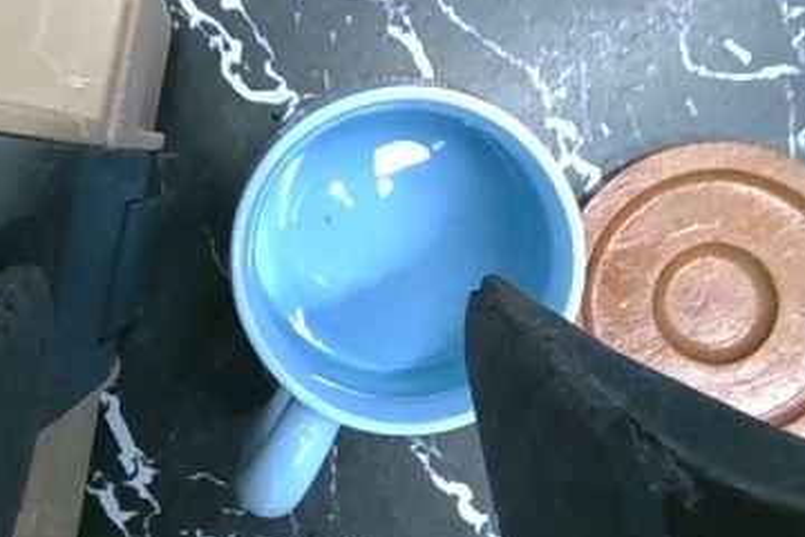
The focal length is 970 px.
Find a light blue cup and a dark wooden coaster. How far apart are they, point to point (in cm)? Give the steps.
Light blue cup: pixel (408, 198), depth ~ 27.5 cm
Dark wooden coaster: pixel (736, 291), depth ~ 32.4 cm
Offset in the image plane ~ 12.3 cm
Depth offset = 32.4 - 27.5 = 4.9 cm
Total distance = sqrt(offset in the image plane**2 + depth offset**2) = sqrt(12.3**2 + 4.9**2) = 13.2 cm
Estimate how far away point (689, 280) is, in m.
0.326
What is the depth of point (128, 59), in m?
0.172
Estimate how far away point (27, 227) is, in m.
0.153
